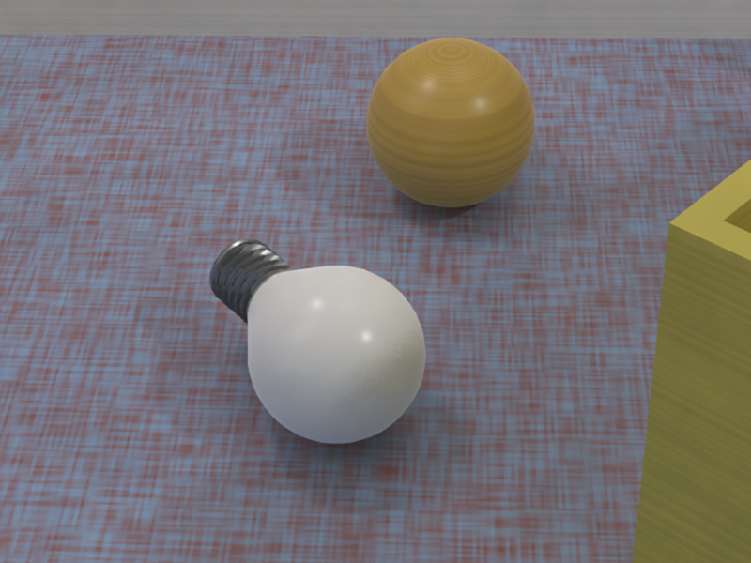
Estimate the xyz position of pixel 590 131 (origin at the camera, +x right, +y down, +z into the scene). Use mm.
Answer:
(92, -64, 733)

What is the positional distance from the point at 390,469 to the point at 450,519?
30 mm

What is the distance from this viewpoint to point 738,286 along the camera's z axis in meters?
0.387

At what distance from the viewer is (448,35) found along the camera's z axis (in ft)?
3.696

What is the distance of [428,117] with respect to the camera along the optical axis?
0.647 meters

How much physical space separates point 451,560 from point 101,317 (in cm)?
17.6

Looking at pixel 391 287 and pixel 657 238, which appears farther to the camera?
pixel 657 238

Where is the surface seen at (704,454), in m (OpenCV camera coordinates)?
(0.081, 0.043, 0.421)

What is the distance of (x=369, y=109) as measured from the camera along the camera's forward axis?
67.2 centimetres

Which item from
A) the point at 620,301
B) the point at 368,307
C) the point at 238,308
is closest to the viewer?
the point at 368,307

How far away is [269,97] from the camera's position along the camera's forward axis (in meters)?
0.759

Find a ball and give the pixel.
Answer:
(451, 122)

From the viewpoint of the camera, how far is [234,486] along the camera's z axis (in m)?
0.568

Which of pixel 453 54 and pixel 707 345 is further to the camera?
pixel 453 54

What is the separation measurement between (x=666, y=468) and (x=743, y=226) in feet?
0.226

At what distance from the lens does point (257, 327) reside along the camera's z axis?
56.3 cm

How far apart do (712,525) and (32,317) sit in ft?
0.988

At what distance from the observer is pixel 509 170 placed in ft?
2.176
